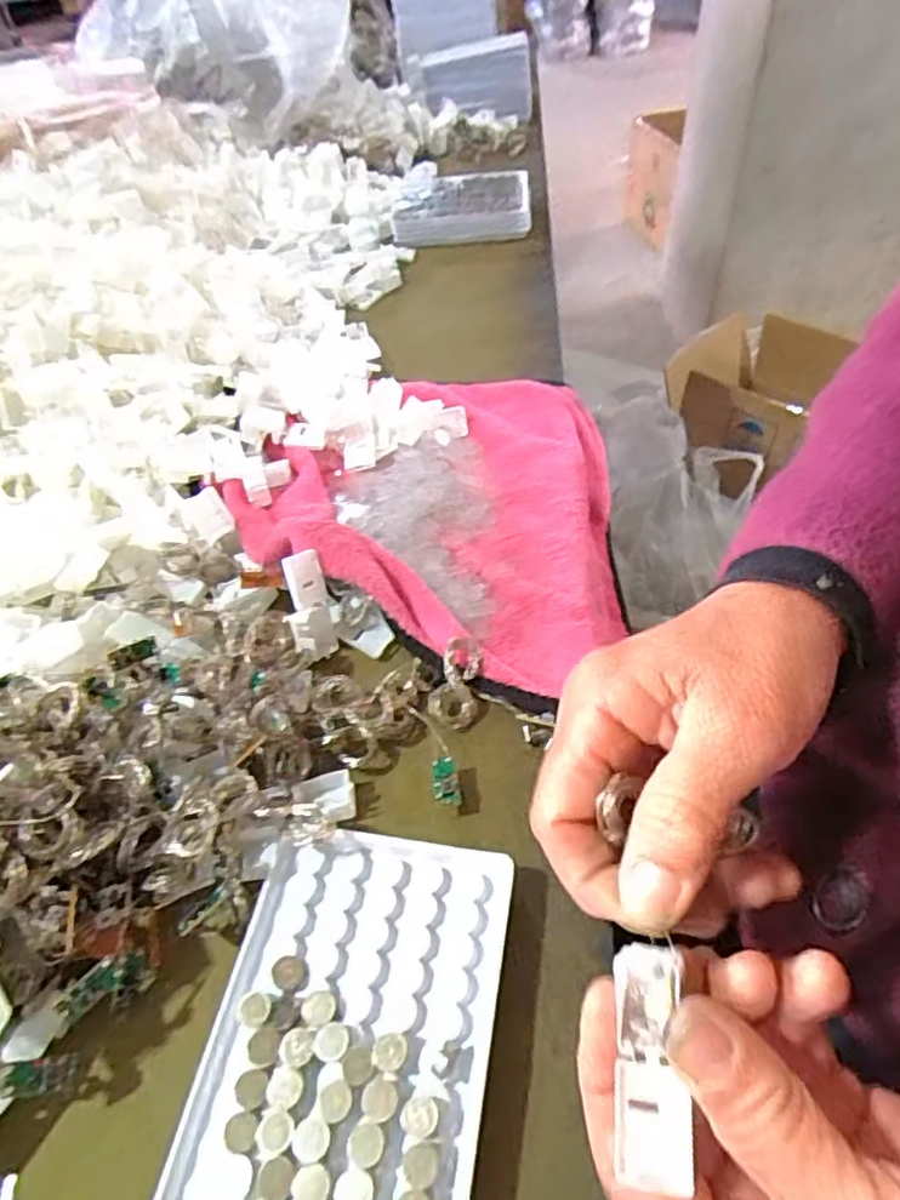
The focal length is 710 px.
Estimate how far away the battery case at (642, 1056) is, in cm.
19.2
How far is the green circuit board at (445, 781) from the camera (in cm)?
30.2
